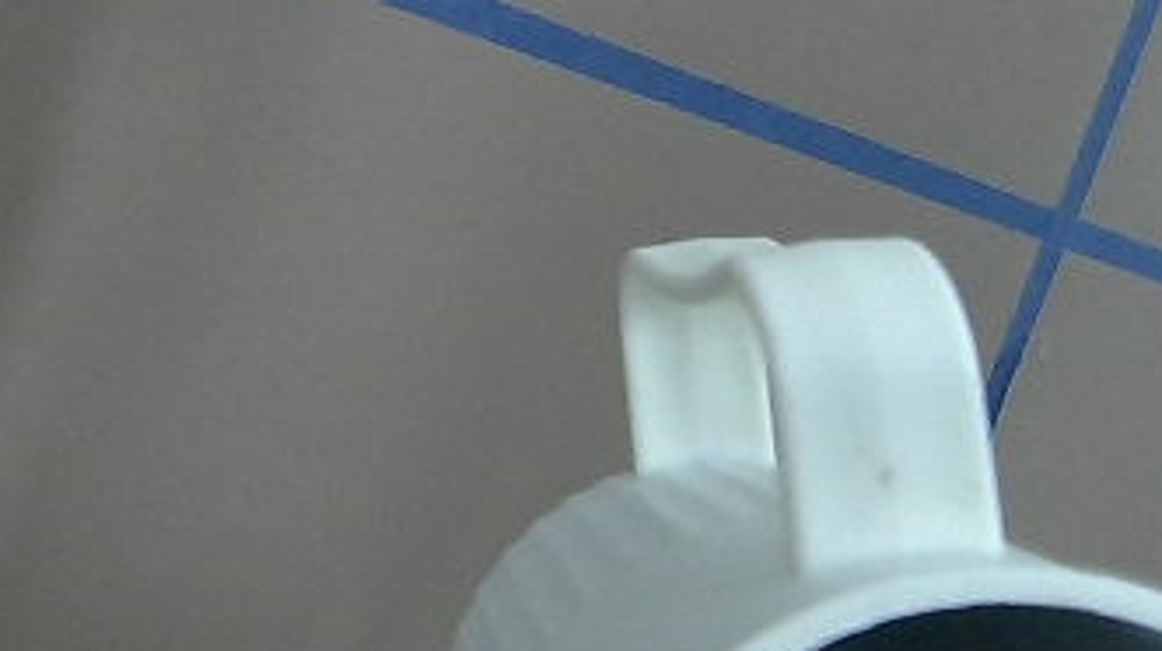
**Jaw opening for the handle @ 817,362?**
~3.0 cm.

